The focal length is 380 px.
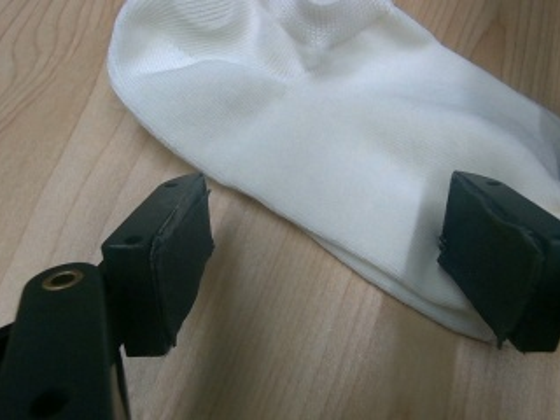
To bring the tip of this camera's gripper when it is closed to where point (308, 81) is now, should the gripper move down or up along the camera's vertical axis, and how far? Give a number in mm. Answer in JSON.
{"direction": "up", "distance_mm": 40}

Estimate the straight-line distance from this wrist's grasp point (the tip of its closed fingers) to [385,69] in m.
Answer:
0.05

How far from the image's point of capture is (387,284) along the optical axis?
97 millimetres

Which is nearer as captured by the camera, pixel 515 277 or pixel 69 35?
pixel 515 277

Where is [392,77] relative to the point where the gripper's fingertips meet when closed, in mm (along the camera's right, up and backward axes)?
(17, 41, 0)

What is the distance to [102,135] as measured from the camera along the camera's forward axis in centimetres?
12.2

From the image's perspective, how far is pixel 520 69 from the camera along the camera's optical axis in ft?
0.43

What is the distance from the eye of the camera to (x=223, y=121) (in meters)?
0.11

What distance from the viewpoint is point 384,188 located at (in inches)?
3.87

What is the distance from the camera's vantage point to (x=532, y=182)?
9.6cm

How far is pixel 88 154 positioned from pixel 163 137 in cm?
2.9

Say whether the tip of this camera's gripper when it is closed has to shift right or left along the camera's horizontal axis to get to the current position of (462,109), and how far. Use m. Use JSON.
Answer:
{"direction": "right", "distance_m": 0.035}

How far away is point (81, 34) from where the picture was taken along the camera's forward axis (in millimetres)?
142

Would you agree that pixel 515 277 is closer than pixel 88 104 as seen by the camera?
Yes

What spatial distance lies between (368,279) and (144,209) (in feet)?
0.19

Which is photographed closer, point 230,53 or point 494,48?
point 230,53

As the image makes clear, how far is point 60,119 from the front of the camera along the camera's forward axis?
0.12 meters

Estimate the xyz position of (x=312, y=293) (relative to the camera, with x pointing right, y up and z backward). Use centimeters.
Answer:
(0.9, -2.2, -10.0)

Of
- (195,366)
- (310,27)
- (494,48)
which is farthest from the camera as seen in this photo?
(494,48)

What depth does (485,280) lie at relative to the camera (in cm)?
7.5

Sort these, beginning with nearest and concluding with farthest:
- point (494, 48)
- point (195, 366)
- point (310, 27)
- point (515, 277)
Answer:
point (515, 277) < point (195, 366) < point (310, 27) < point (494, 48)

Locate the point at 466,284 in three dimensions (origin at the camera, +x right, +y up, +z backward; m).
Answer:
(0.042, -0.017, -0.082)

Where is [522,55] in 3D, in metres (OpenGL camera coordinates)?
(0.089, 0.057, -0.134)

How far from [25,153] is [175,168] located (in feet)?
0.16

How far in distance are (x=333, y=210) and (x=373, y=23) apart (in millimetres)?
60

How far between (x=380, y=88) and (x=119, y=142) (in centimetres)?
8.1

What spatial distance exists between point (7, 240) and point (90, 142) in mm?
36
